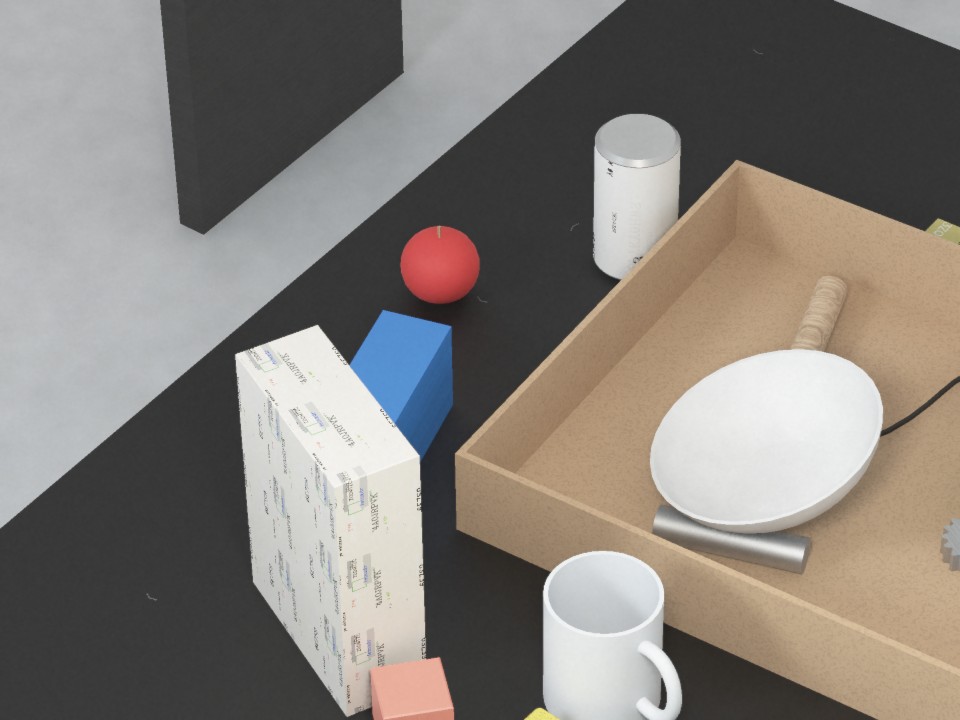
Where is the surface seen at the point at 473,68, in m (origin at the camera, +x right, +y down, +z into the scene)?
(-0.008, -0.379, 4.409)

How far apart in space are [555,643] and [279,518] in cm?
20.8

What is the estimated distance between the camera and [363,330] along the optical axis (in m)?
2.62

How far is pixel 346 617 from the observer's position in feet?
7.41

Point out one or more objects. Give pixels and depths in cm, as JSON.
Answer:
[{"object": "can", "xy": [633, 189], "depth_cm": 259.7}, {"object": "box", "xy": [331, 513], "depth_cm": 220.1}]

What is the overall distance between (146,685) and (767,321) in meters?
0.59

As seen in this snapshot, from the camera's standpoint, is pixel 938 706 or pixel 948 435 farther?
pixel 948 435

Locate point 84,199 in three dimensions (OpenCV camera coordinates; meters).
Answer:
(-0.492, -0.200, 4.214)

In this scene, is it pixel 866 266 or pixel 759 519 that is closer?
pixel 759 519

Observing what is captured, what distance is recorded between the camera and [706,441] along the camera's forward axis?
8.090 ft

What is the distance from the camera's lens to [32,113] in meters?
4.35

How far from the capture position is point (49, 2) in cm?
453.0

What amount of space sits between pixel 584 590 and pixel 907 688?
22.8 centimetres

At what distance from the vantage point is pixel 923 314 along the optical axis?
262.7 centimetres

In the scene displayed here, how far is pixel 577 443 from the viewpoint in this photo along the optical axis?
8.272 ft

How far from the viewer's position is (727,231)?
2.68m

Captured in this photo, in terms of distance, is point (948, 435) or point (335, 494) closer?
point (335, 494)

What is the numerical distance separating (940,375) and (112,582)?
64.8 cm
